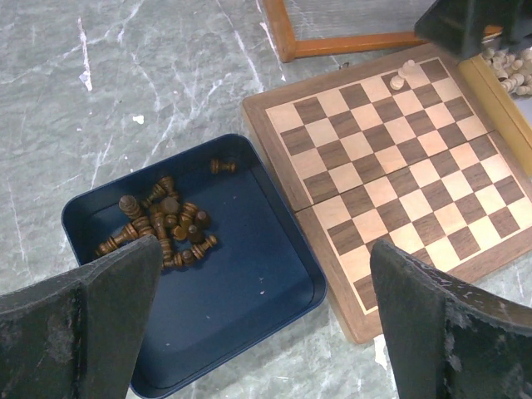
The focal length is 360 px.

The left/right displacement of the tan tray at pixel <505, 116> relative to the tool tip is 11 in to the right.
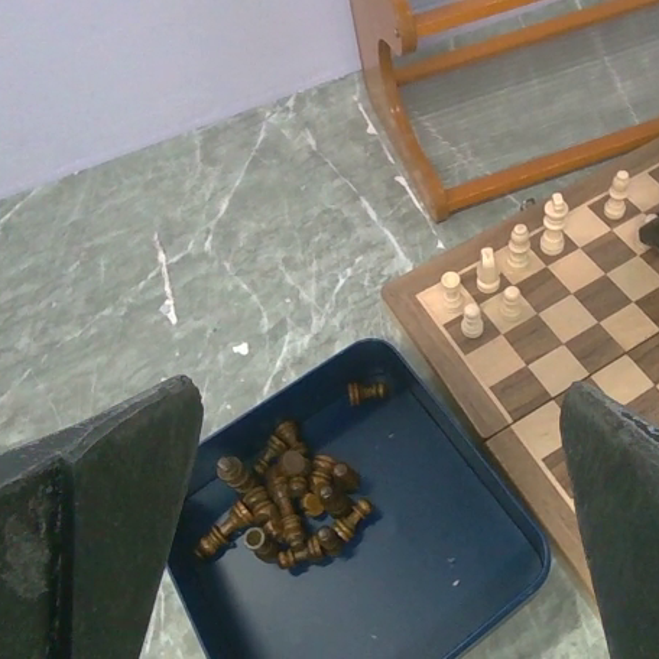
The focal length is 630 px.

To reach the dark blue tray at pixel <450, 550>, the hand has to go right.
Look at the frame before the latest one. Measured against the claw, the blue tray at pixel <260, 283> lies left.
